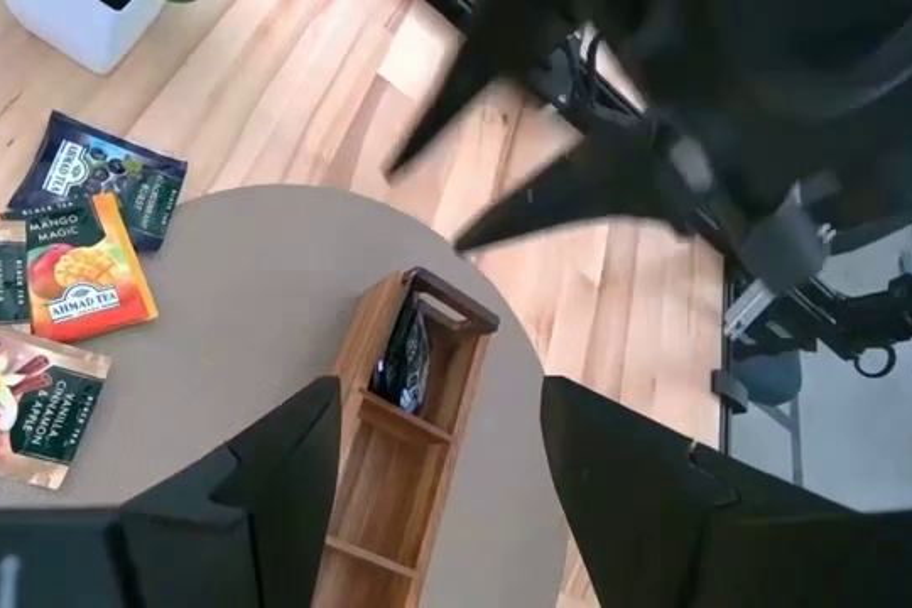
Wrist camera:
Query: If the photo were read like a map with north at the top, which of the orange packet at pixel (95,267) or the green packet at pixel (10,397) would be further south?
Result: The green packet
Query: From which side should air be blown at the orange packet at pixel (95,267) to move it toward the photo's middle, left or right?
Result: Left
